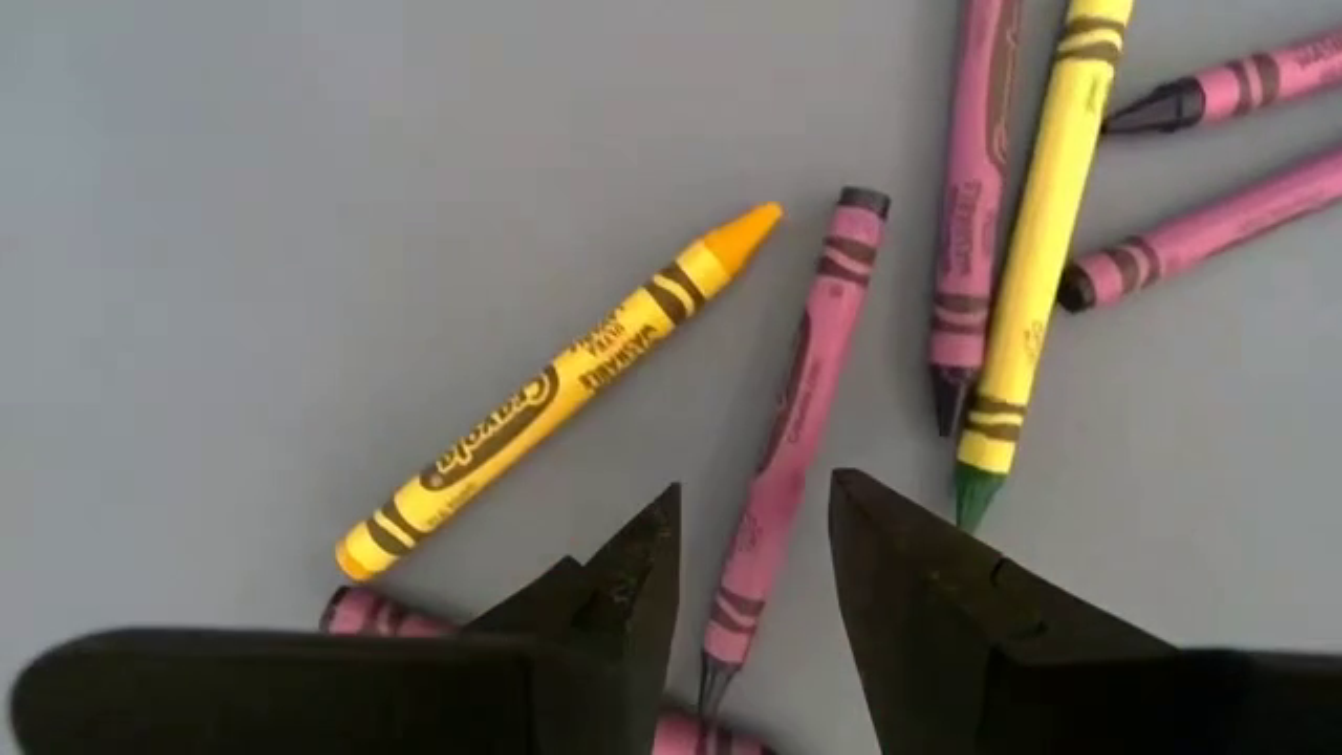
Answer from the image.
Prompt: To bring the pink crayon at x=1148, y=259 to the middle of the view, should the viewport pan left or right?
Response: right

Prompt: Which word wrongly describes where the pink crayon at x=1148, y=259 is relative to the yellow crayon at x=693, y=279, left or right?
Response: left

